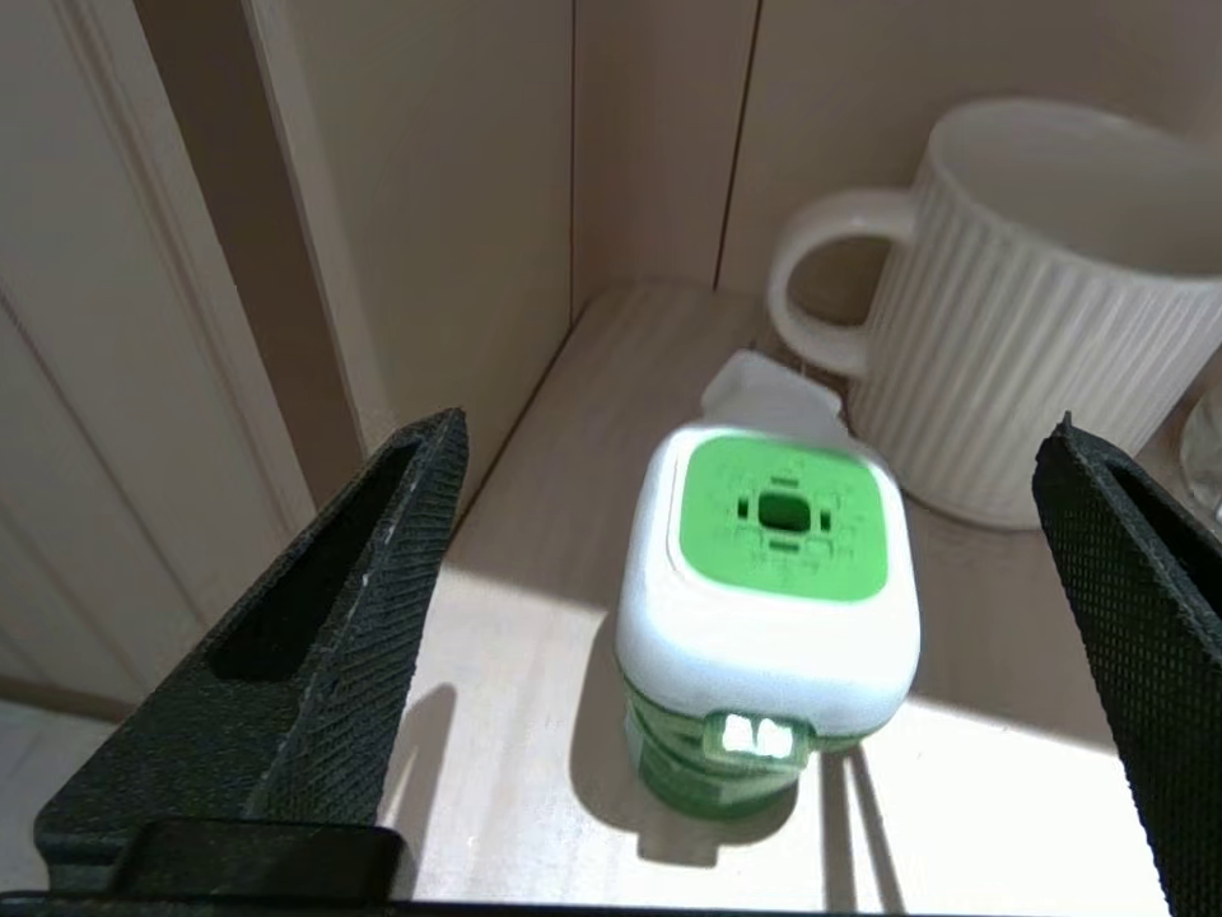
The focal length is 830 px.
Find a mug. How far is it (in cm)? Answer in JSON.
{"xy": [1054, 305], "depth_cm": 19.2}
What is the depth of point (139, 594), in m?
0.738
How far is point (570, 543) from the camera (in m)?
0.240
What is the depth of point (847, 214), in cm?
22.4
